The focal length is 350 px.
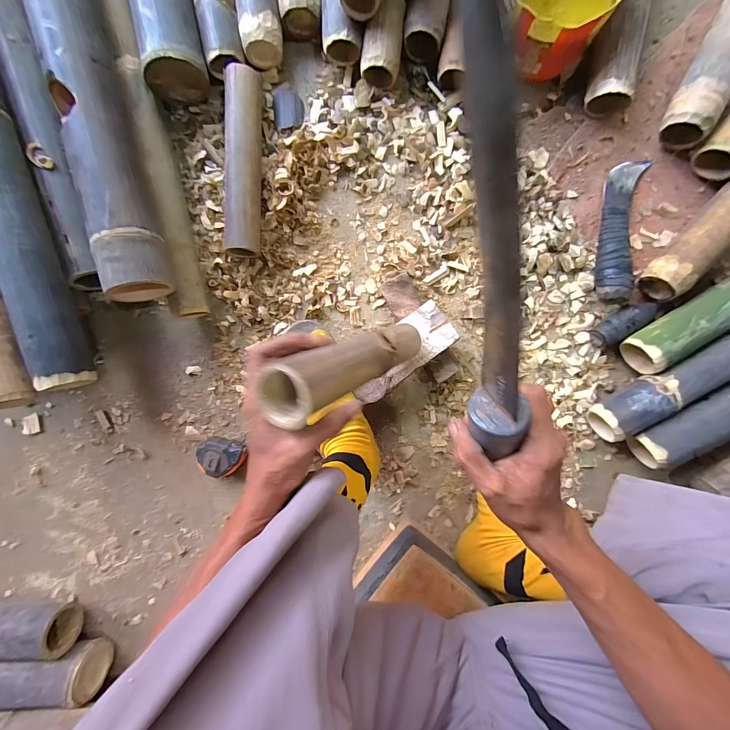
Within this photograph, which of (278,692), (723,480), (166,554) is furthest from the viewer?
(166,554)

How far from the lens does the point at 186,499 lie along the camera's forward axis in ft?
1.85

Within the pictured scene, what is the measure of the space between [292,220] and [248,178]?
0.246ft

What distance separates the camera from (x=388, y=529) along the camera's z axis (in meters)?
0.55

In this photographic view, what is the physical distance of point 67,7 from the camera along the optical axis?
387 mm

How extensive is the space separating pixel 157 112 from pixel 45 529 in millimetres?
659

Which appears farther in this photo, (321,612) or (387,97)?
(387,97)

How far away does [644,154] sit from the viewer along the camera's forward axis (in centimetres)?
49.3

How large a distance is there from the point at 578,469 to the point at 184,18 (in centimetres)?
81.5

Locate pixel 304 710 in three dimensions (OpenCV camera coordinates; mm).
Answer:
(-27, 154, 155)

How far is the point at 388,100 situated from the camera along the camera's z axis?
49.2cm

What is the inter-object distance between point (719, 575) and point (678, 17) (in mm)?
709

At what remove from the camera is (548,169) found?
1.647 ft

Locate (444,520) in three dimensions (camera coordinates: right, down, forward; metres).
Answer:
(0.123, 0.241, 0.541)

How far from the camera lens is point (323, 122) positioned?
0.50 metres

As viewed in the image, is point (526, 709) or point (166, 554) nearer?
point (526, 709)

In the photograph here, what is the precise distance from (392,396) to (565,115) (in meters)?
0.48

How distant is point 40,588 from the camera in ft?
1.89

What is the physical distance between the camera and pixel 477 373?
0.54 meters

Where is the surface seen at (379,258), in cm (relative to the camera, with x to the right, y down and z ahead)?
(2.1, -16.0, 52.3)

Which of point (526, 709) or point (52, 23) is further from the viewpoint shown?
point (52, 23)

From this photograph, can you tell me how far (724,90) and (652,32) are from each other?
0.16 metres

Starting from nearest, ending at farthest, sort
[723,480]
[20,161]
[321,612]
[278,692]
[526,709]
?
[278,692], [321,612], [526,709], [20,161], [723,480]
